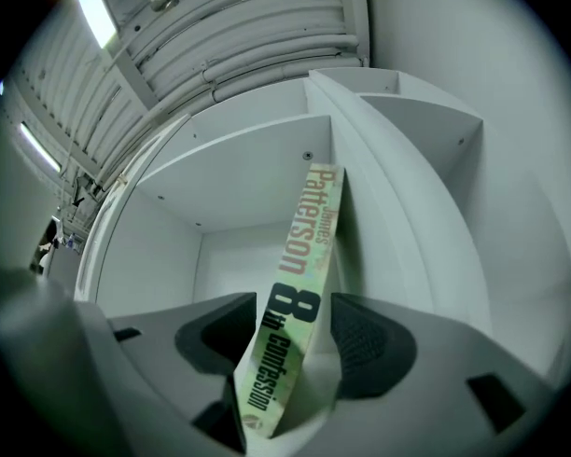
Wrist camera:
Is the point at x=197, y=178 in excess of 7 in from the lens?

yes

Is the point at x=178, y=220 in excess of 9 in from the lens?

yes

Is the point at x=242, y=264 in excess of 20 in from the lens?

no

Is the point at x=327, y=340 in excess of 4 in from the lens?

yes

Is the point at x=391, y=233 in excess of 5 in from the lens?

no

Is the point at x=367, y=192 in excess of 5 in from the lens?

no

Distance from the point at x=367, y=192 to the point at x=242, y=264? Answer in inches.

12.4

